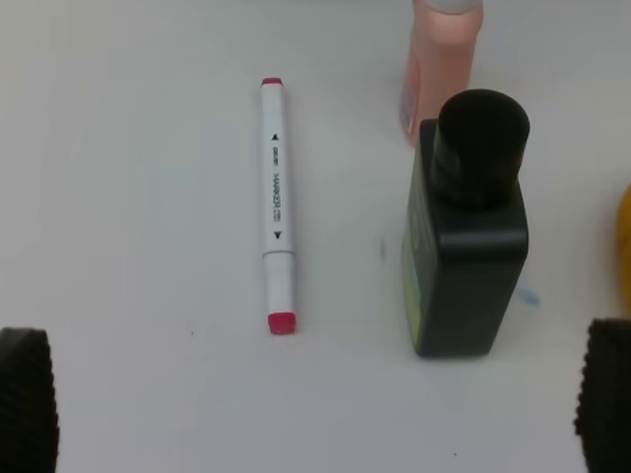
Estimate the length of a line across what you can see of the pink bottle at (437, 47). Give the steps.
Real size ≈ 3.1 cm
Endpoints: (410, 44), (474, 52)
Apparent size = √((474 − 410)² + (52 − 44)²) = 64 px
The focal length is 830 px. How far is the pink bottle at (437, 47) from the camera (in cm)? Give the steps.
Depth = focal length × real size ÷ apparent size = 830 × 3.1 ÷ 64 = 40.2 cm
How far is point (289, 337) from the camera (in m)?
0.388
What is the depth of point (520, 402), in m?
0.369
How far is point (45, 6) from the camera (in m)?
0.526
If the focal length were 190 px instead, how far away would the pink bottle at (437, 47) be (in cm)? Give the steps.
Depth = focal length × real size ÷ apparent size = 190 × 3.1 ÷ 64 = 9.2 cm
